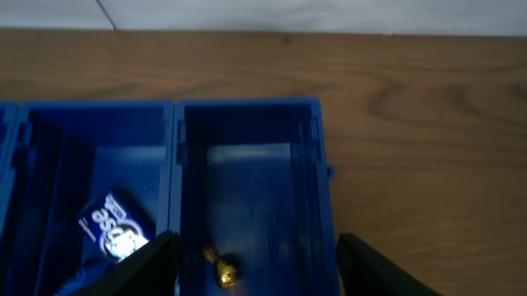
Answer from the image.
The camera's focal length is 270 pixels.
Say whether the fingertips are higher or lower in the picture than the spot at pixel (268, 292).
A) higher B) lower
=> A
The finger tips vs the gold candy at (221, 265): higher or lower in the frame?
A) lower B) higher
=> B
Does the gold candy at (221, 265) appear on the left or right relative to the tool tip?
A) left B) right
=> A
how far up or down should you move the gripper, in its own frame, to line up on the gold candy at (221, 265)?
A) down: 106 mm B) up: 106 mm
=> A
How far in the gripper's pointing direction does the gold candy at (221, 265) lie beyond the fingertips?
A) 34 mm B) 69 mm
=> B
